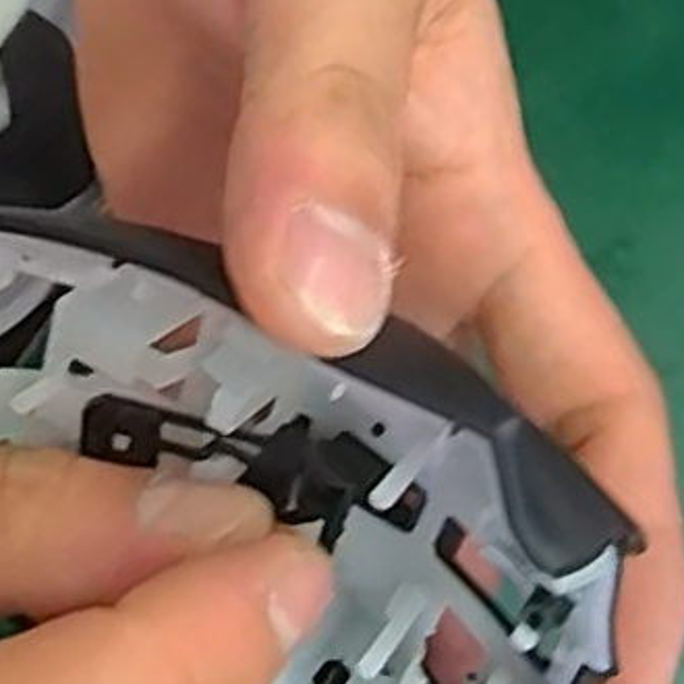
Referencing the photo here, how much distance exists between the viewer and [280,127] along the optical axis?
0.479ft

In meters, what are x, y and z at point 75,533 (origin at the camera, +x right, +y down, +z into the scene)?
(-0.036, 0.026, 0.161)

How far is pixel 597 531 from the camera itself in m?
0.148

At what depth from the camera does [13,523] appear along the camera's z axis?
161 millimetres

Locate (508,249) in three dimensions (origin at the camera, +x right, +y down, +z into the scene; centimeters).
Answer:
(2.6, -1.4, 17.8)

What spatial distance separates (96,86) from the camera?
0.221 meters

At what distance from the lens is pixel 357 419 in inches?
7.30

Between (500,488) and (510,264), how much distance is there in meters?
0.047

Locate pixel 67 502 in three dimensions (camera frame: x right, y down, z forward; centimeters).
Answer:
(-3.7, 2.2, 16.4)

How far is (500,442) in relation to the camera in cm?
14.1

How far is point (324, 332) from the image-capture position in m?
0.139

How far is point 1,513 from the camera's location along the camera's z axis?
0.532ft

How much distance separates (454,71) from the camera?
0.180 m
